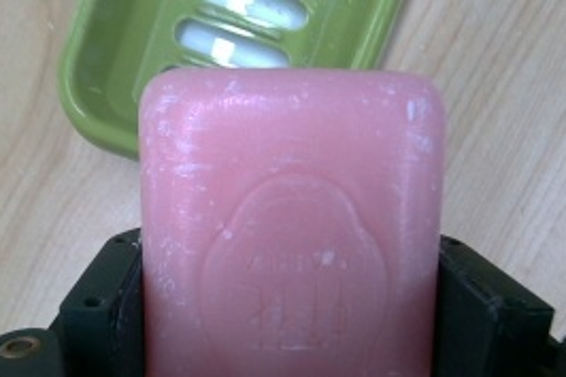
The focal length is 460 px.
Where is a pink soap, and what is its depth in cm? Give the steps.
Location: (292, 154)
Opposite edges: (145, 279), (434, 282)
Size in pixels = sqrt((434 - 145)^2 + (282 - 279)^2) = 289 px
True size: about 5.0 cm
Distance = focal length * true size / size in pixels = 460 * 5.0 / 289 = 8.0 cm
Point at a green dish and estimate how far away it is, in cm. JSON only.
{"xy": [139, 37], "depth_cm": 16.0}
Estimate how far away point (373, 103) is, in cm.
7.2
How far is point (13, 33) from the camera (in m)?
0.18
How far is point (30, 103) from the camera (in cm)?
17.9
